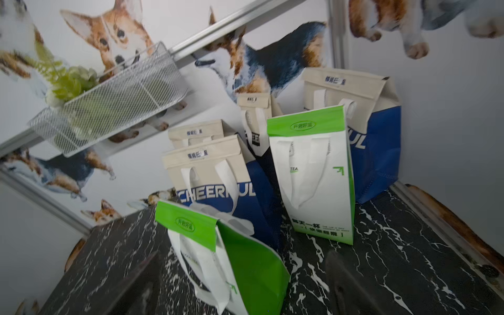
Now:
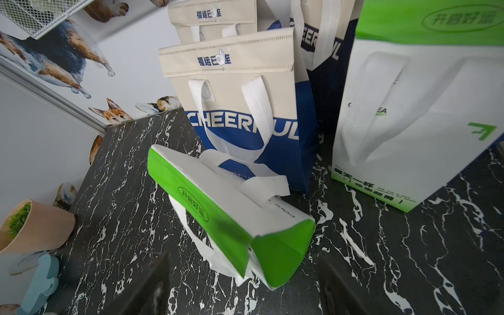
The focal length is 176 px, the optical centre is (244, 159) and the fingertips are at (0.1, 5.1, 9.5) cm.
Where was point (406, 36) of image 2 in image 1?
[287, 133]
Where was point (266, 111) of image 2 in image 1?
[232, 179]
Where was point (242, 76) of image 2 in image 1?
[214, 160]
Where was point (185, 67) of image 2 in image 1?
[180, 160]
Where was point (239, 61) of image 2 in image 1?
[212, 153]
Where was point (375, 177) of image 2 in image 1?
[315, 216]
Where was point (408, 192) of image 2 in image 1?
[339, 223]
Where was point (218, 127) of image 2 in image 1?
[202, 199]
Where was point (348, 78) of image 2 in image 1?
[272, 155]
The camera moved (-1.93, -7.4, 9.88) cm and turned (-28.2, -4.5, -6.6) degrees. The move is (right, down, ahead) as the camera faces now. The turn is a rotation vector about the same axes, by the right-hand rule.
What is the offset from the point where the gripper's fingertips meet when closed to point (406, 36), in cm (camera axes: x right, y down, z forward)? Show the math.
Same point in image 1: (287, 133)
Lens distortion: small
With the camera's turn undone = (287, 133) rotated by (28.2, 4.5, 6.6) degrees = (323, 34)
Shift in x = 323 − 406 = -83 px
Pixels from centre = 323 − 244 = 79 px
Depth = (focal length × move right − pixels from centre × move ahead) ÷ shift = (176 × (-1.93) − 79 × 9.88) ÷ (-83) = (-339.68 − 780.52) ÷ (-83) = -1120.2 ÷ (-83) = 13.5 cm
Right of the camera ≈ 12.4 cm
Down from the camera ≈ -8.8 cm
From the fingertips = (right, down, depth) − fingertips = (12.4, -8.8, 13.5) − (0.1, 5.1, 9.5) = (12.3, -13.9, 4.0) cm
Between the fingers? no
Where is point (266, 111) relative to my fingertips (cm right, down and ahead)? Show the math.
Same point in image 1: (232, 179)
Lens distortion: small, but non-square pixels can throw off triangulation
Estimated depth ≈ 20.6 cm
Right of the camera ≈ 2.6 cm
Down from the camera ≈ -5.2 cm
From the fingertips = (right, down, depth) − fingertips = (2.6, -5.2, 20.6) − (0.1, 5.1, 9.5) = (2.5, -10.3, 11.1) cm
Between the fingers? no
